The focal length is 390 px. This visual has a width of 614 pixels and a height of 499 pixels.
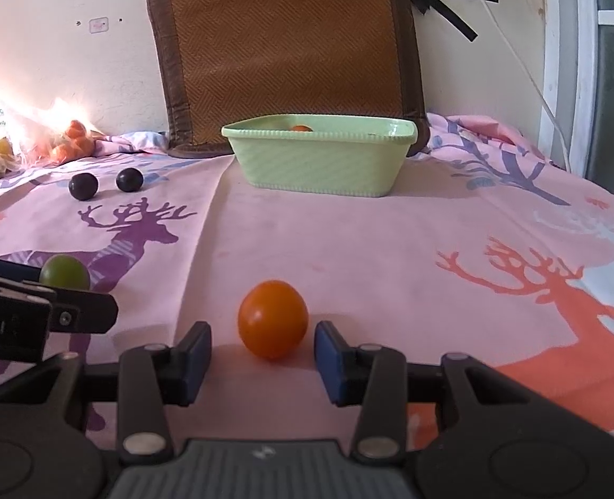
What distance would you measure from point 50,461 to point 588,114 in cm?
68.2

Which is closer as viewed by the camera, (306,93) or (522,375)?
(522,375)

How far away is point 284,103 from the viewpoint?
0.55 meters

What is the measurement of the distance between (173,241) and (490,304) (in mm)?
194

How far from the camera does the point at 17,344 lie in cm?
9.1

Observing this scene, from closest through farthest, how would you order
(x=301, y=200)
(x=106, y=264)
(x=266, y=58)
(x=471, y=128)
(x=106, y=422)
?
(x=106, y=422) < (x=106, y=264) < (x=301, y=200) < (x=266, y=58) < (x=471, y=128)

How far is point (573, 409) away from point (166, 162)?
477mm

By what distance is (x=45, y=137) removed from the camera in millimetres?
466

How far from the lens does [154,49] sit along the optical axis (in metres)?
0.51

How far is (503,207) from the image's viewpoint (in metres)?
0.31

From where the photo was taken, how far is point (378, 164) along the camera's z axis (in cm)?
30.4

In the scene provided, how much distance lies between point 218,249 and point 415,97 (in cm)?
44.4

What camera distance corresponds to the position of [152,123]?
56.7 cm

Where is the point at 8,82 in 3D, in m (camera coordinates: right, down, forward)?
(-0.513, -0.292, 0.499)

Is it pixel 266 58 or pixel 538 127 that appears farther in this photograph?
pixel 538 127

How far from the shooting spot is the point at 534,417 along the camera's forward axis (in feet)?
0.20

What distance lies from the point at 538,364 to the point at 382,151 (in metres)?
0.20

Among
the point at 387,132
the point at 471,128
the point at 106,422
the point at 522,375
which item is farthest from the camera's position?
the point at 471,128

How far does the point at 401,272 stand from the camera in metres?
0.22

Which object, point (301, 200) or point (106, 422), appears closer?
point (106, 422)

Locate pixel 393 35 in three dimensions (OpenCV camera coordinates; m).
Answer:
(0.134, -0.308, 0.506)

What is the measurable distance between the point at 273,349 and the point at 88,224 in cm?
20.7

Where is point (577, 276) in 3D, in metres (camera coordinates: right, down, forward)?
(0.176, 0.018, 0.212)
